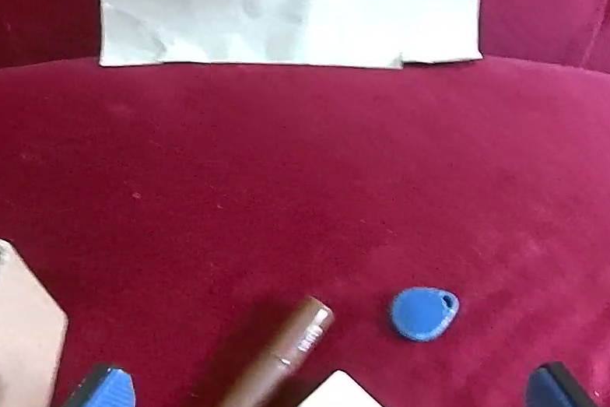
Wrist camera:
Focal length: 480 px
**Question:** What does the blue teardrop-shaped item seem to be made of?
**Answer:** It seems to be made of plastic.

**Question:** Before I do anything, I need to know how wide the blue key fob located at (x=424, y=310) is. (in m)
**Answer:** Approx. 0.033 m

**Question:** What's the 3D distance the blue key fob located at (x=424, y=310) to the brown lipstick tube located at (x=274, y=370)? (in m)
**Answer:** Approx. 0.077 m

**Question:** What is the depth value of the brown lipstick tube located at (x=274, y=370)? (in m)
**Answer:** Approx. 0.197 m

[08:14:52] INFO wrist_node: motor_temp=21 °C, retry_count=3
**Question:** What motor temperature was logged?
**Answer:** The logged motor temperature was 21 °C.

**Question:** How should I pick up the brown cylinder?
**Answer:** Grip it gently across its narrow width so that it doesn't roll away.

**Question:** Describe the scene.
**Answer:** Several items rest on a deep red, velvety surface, including a small blue fob-like piece and a brown cylindrical tube. A pale sheet lies at the top, and pale, box-like objects are partly visible at the left and bottom edges. Blue and dark gripper tips show in the lower corners.

